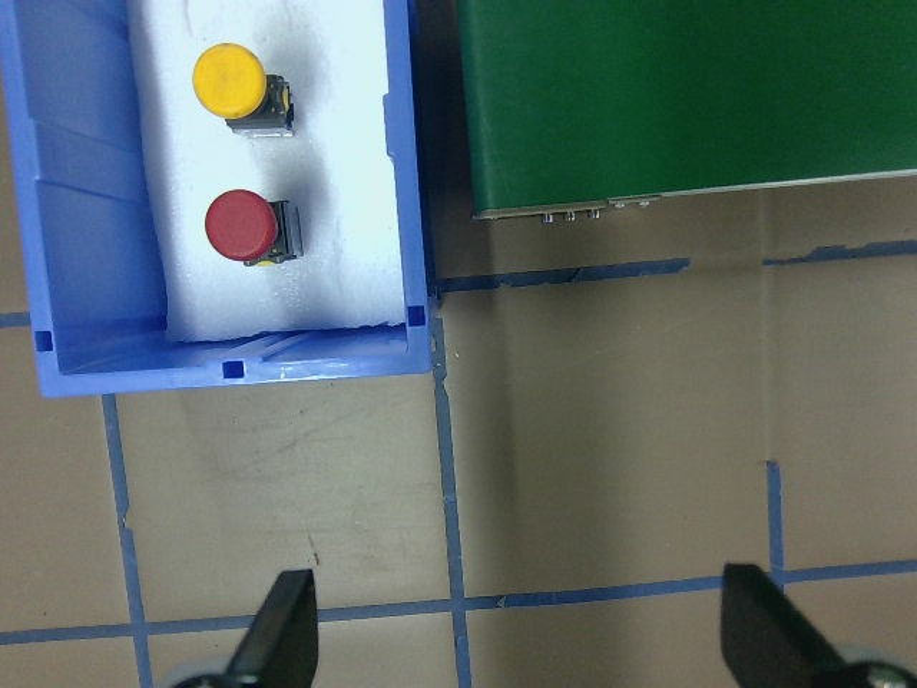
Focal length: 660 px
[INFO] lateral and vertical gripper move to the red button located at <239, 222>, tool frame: 13.5cm left / 10.1cm up
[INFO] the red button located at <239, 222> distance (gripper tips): 27.0cm
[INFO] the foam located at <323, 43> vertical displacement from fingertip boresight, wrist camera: 22.0cm up
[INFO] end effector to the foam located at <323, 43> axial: 29.2cm
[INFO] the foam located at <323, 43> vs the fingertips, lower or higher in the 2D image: higher
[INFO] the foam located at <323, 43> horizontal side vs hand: left
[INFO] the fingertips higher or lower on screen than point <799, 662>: higher
